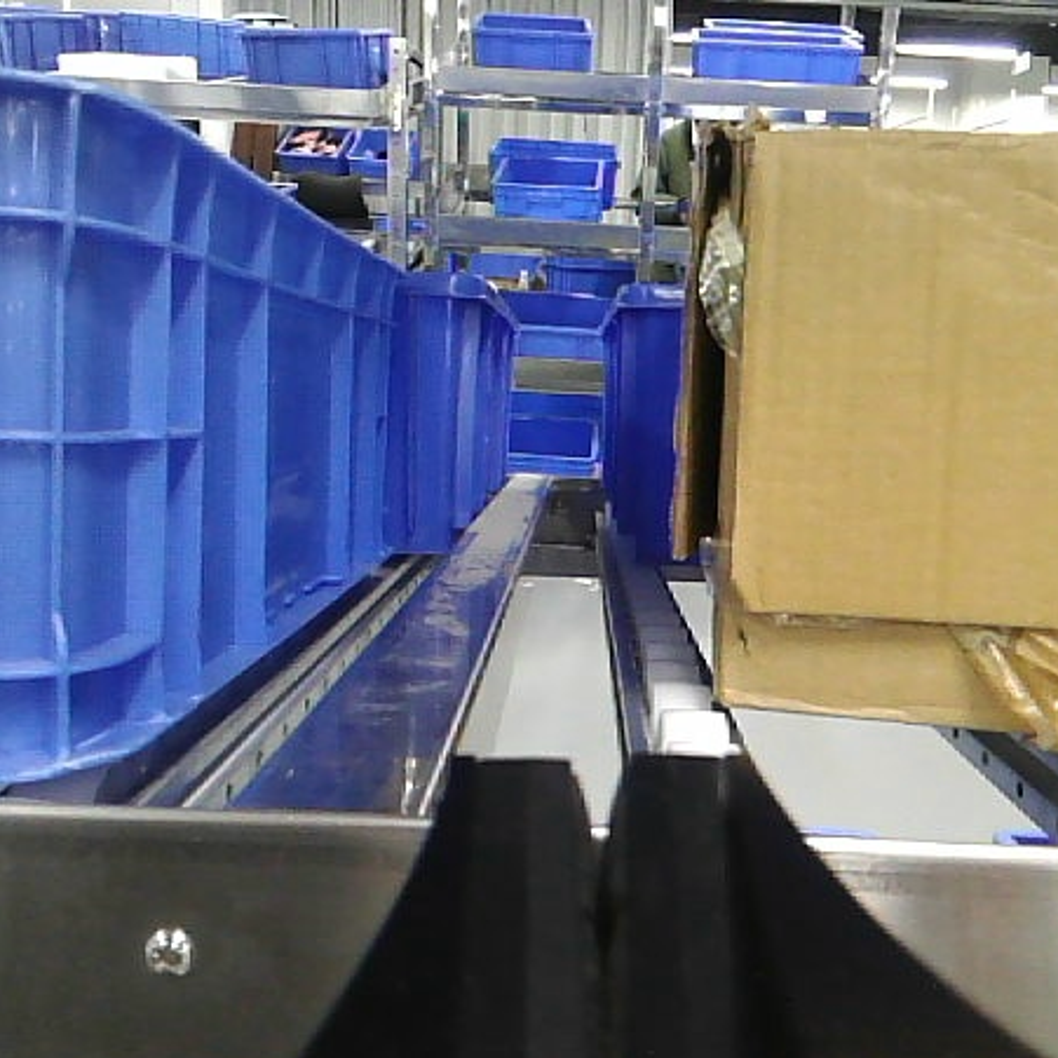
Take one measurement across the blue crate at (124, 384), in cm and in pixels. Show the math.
True size ≈ 16.1 cm
Opposite edges: (124, 99), (124, 754)
Size in pixels = 754 − 99 = 655 px
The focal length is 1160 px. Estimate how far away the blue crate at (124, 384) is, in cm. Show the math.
Distance = focal length × true size ÷ size in pixels = 1160 × 16.1 ÷ 655 = 28.5 cm
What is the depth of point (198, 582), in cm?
34.5
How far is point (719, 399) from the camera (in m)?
0.425
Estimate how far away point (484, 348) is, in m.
0.842
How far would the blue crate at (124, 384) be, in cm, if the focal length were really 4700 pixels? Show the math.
Distance = focal length × true size ÷ size in pixels = 4700 × 16.1 ÷ 655 = 115.5 cm
